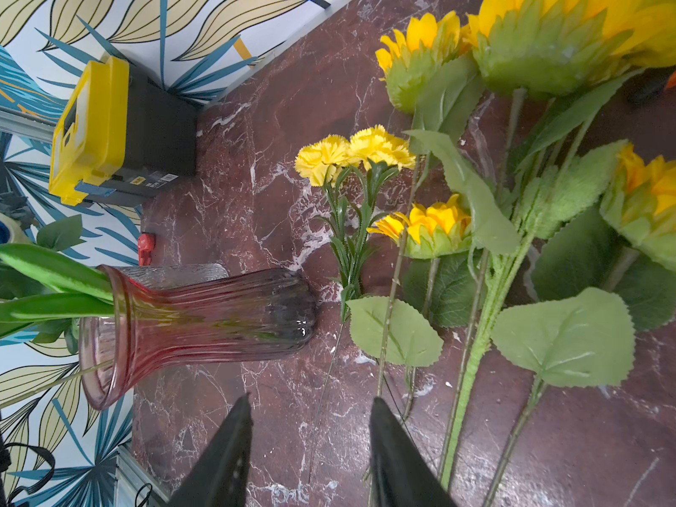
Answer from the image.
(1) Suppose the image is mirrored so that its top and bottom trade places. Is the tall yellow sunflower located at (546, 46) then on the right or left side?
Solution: Right.
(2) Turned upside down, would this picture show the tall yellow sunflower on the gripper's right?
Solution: No.
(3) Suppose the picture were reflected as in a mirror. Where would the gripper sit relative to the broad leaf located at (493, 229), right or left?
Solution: Right.
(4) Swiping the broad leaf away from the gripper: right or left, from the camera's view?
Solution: Right.
